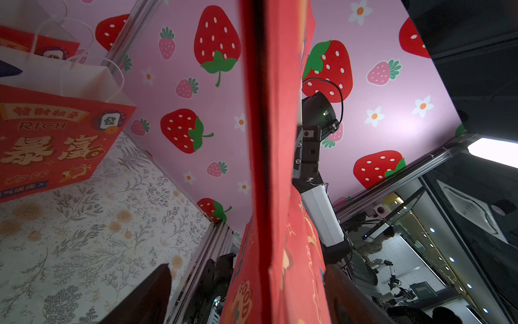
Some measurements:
Question: How far must the end effector travel sideways and vertically to aim directly at the bag located at column 67, row 110?
Answer: 31.2 cm left, then 3.2 cm up

Question: Moving forward 60 cm along where it's aimed, does the hand stay short of the bag located at column 67, row 110?
Answer: Nope

